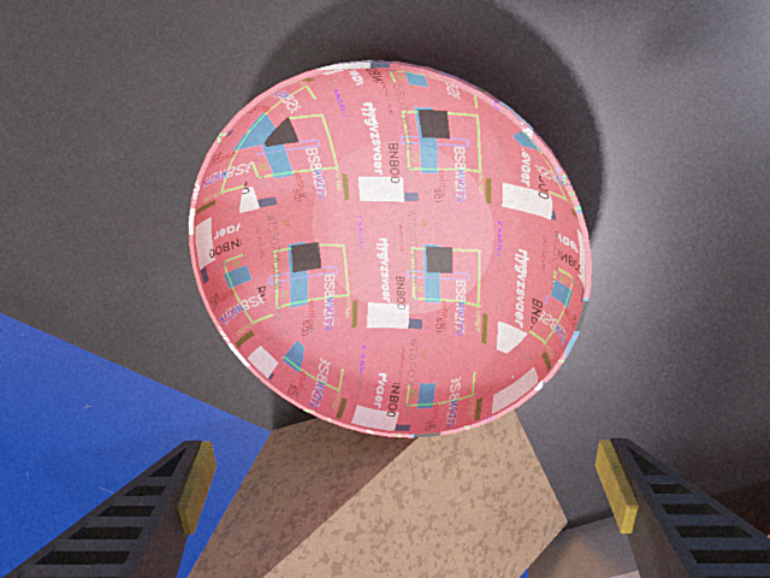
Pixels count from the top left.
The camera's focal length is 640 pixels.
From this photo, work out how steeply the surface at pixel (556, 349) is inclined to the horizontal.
81°
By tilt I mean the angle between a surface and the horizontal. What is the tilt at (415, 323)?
29°
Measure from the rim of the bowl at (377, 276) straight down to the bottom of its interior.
0.042 meters
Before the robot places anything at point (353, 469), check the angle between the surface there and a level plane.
90°
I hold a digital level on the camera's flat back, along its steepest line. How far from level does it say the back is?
30°
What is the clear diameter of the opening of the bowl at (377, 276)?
0.150 meters
